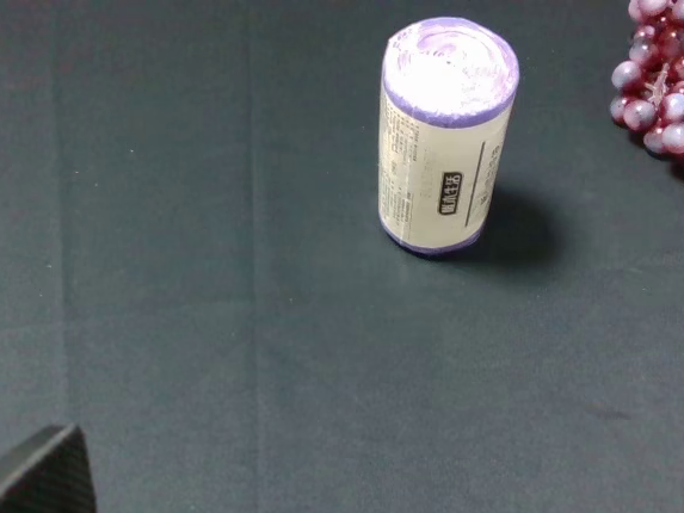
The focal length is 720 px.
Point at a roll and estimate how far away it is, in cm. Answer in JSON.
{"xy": [449, 72], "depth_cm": 34.1}
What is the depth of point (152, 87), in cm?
50.1
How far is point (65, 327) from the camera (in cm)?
40.4
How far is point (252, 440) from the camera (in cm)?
37.0
